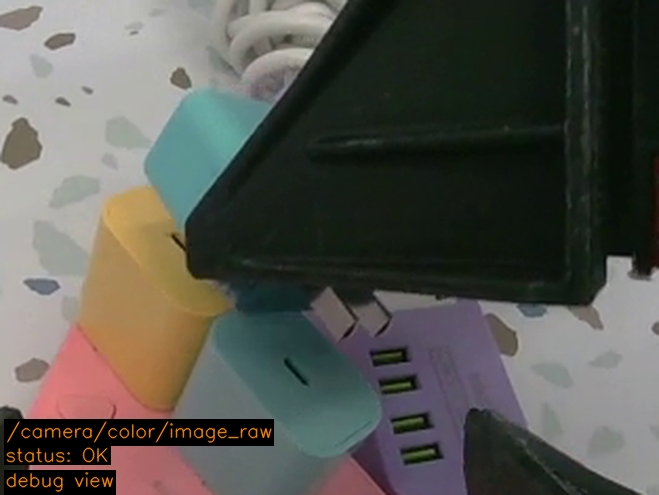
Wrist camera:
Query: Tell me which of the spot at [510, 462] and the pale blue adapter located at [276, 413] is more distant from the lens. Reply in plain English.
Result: The pale blue adapter located at [276, 413] is deeper.
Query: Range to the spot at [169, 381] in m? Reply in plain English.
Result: Somewhere near 0.201 metres.
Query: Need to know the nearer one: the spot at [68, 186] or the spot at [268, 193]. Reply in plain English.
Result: The spot at [268, 193], I think.
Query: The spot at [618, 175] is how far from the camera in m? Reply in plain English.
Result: Looks like 0.119 metres.
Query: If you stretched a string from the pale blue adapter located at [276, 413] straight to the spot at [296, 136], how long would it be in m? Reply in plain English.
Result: approx 0.064 metres
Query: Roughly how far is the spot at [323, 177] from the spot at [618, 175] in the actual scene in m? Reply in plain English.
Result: Roughly 0.048 metres.
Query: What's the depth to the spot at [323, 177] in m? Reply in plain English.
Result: Roughly 0.143 metres from the viewpoint.
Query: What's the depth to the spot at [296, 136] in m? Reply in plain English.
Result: It's roughly 0.146 metres from the lens.
